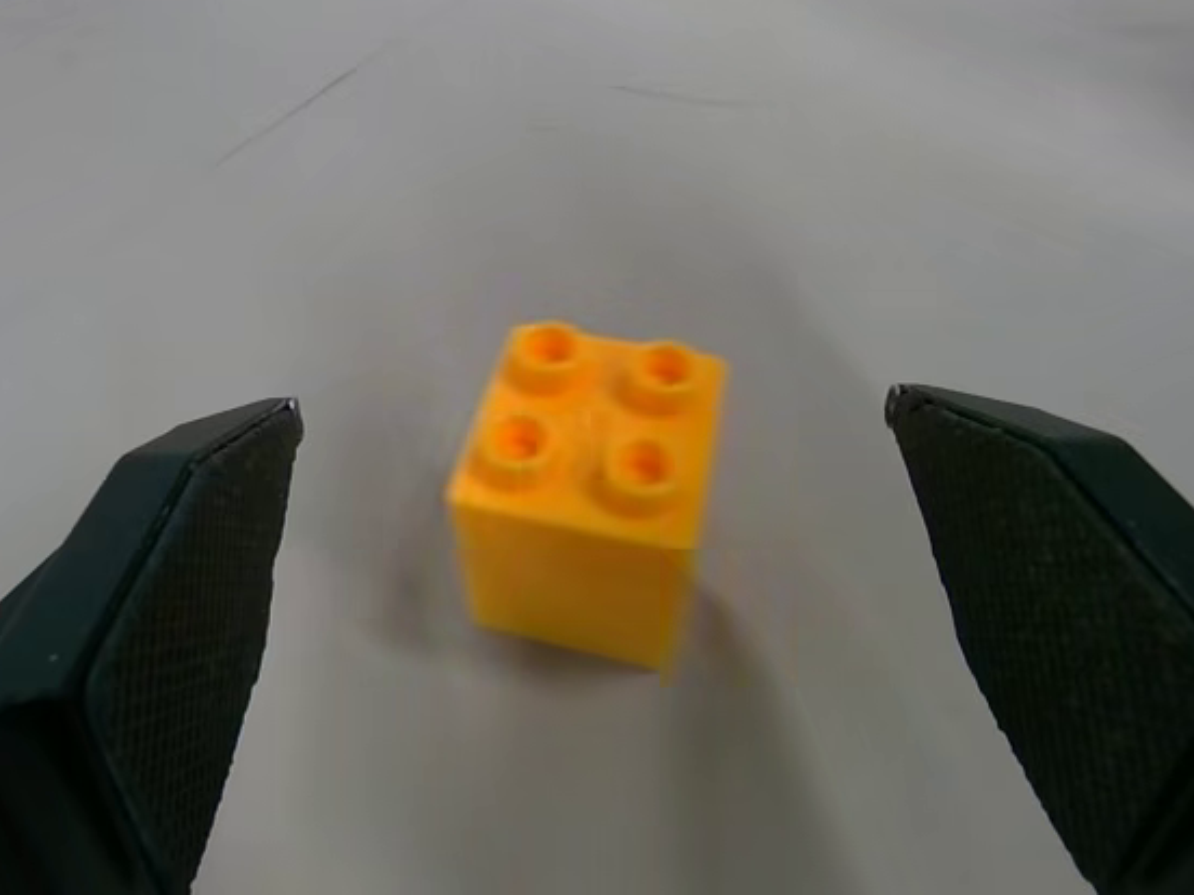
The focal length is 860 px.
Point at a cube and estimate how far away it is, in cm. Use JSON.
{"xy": [591, 491], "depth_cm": 10.7}
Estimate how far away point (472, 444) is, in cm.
11.3
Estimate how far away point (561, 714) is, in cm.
12.3
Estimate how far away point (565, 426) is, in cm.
11.3
